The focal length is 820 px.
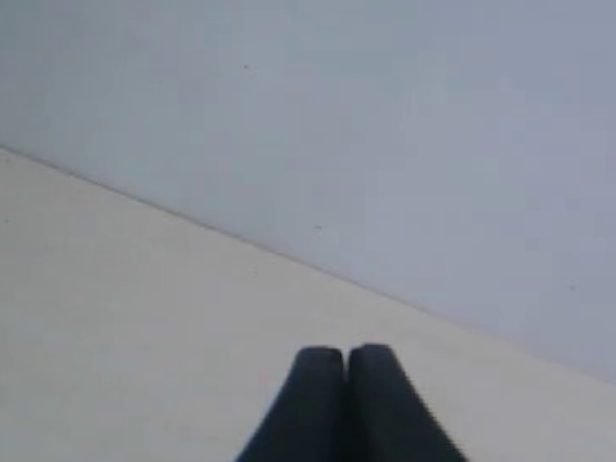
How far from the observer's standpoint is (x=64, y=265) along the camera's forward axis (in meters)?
0.667

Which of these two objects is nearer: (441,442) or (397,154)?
(441,442)

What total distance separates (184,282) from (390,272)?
17.3cm

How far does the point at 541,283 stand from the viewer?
0.668 m

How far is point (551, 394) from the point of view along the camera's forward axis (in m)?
0.691

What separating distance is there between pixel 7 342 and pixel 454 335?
0.358 m

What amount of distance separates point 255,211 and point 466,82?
8.75 inches

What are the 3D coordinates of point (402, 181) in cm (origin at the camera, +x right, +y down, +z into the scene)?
(7.5, -3.9, 64.8)

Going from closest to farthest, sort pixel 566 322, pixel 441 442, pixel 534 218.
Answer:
pixel 441 442 → pixel 534 218 → pixel 566 322

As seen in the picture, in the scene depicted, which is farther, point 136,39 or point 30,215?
point 30,215

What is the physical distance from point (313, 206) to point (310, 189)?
0.017 m

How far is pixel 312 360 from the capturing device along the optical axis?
11.2cm

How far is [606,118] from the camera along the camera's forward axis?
0.566 meters

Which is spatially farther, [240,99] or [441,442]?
[240,99]

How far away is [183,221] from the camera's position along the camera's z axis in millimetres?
741

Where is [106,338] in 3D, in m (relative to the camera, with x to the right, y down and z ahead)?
(-0.148, 0.079, 0.622)

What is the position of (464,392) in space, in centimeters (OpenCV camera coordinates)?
(12.6, 12.9, 67.0)

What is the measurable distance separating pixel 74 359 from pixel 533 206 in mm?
356

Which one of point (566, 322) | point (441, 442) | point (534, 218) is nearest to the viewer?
point (441, 442)

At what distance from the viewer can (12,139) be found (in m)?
0.741

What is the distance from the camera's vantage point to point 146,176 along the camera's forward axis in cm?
72.1

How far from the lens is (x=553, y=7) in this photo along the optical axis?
52.9cm

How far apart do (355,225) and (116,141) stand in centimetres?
21.6
